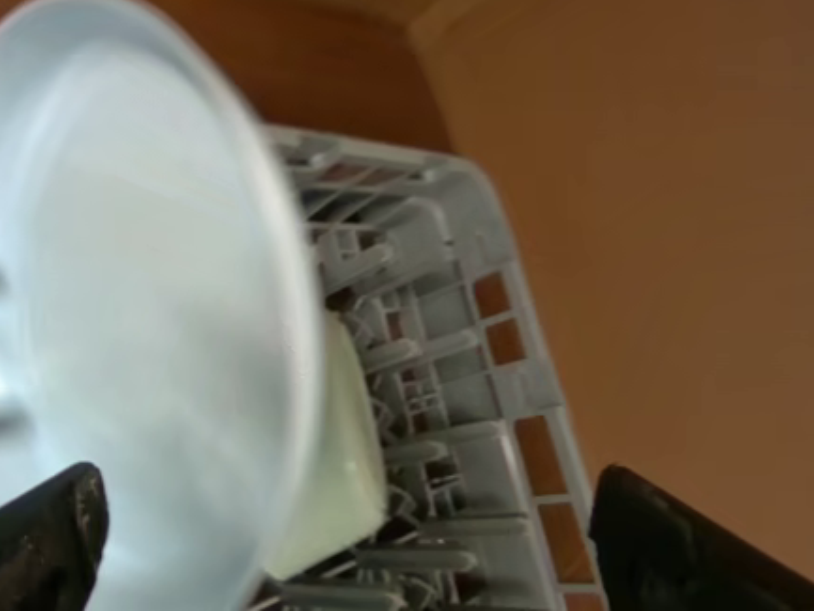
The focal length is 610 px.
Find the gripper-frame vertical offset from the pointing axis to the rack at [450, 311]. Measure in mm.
130 down
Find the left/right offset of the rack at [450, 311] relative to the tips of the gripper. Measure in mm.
67 right
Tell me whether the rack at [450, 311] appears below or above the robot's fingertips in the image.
above
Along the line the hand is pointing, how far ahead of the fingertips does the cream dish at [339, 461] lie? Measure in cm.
11.7
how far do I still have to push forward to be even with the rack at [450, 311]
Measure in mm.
302
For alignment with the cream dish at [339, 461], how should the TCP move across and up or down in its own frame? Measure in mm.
5 left, then 98 down
